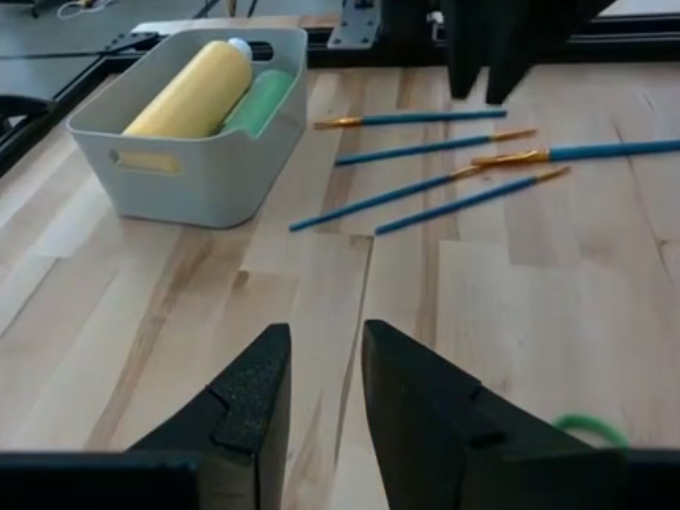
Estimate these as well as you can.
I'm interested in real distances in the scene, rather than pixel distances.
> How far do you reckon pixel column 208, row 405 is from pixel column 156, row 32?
roughly 0.707m
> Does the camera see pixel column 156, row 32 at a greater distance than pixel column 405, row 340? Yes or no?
Yes.
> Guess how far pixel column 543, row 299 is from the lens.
Depth: 0.316m.
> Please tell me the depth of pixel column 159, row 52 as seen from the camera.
It's 0.447m away.
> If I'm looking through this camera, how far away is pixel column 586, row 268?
Approximately 0.332m.
